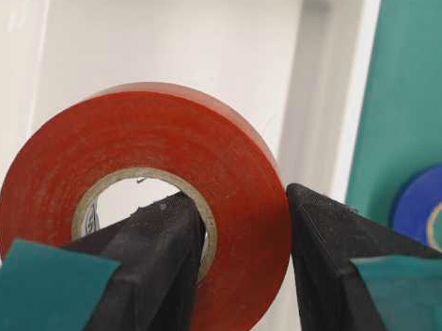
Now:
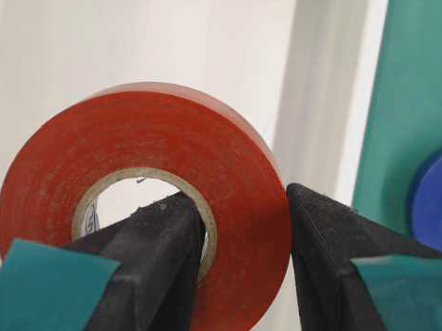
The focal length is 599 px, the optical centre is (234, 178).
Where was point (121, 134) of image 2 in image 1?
moved
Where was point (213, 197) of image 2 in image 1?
moved
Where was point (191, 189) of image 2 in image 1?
moved
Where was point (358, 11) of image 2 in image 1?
[347, 57]
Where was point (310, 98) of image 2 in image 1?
[307, 128]
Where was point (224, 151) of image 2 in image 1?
moved
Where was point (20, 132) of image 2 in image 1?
hidden
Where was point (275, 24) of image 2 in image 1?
[276, 66]
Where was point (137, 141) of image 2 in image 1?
moved
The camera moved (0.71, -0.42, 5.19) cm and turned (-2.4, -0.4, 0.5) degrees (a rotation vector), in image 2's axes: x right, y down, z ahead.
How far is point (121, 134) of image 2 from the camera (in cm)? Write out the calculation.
In image 1: it moved, so can't triangulate
Depth by eye ≈ 13.8 cm
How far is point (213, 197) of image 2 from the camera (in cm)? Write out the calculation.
In image 1: it moved, so can't triangulate
Depth by eye ≈ 14.3 cm
